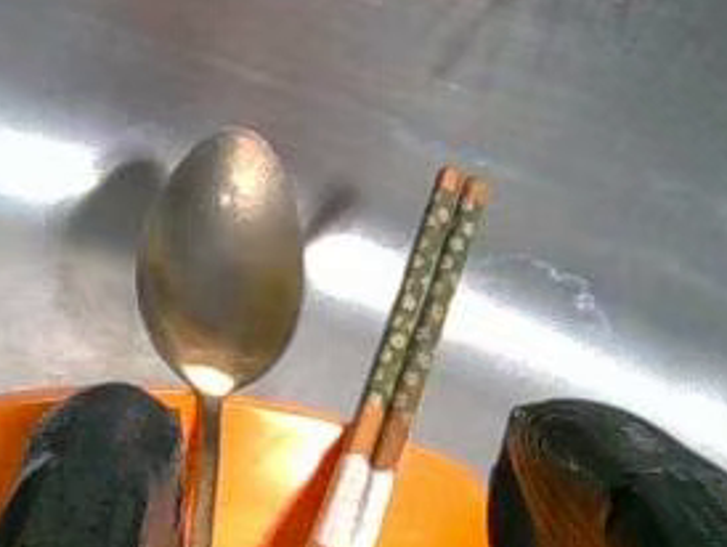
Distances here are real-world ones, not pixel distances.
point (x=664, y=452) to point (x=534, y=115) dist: 9.5 in
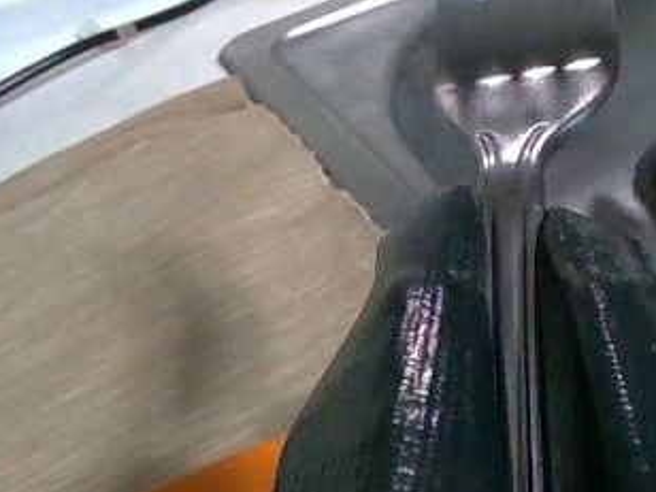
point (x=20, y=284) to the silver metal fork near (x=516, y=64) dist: 8.5 in
